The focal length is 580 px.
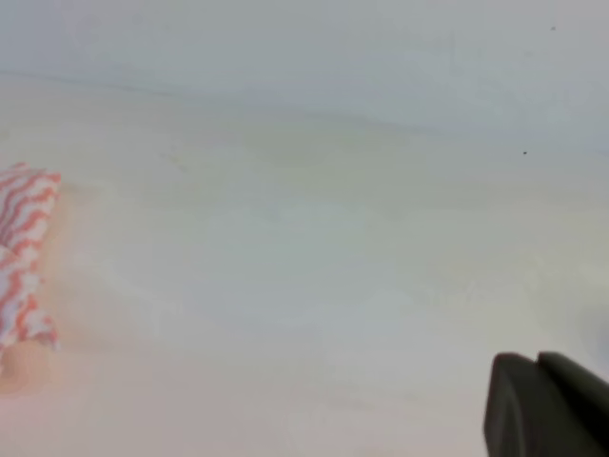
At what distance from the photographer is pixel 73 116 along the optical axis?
52.1 cm

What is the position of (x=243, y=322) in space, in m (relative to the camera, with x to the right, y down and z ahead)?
(-0.031, 0.047, 0.351)

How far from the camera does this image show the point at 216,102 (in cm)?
58.4

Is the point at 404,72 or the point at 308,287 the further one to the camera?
the point at 404,72

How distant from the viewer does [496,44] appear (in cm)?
54.7

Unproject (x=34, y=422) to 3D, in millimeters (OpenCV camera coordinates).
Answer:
(-121, 82, 272)

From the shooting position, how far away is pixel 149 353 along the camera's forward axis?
1.051ft

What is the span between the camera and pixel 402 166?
54.8 cm

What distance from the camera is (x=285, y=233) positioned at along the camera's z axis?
16.95 inches

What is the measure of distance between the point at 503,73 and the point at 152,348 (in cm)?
43.4

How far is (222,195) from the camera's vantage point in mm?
459

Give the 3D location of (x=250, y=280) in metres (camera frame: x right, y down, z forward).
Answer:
(-0.029, 0.023, 0.382)

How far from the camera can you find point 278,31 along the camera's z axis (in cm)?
54.0

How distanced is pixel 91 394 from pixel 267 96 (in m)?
0.374

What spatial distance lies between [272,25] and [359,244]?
0.236 m

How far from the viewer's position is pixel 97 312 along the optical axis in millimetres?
338

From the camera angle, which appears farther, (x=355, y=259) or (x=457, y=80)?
(x=457, y=80)

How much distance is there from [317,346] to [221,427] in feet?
0.272

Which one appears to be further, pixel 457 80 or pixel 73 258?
pixel 457 80

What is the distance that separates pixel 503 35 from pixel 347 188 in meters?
0.213

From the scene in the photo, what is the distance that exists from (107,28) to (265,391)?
0.388 metres
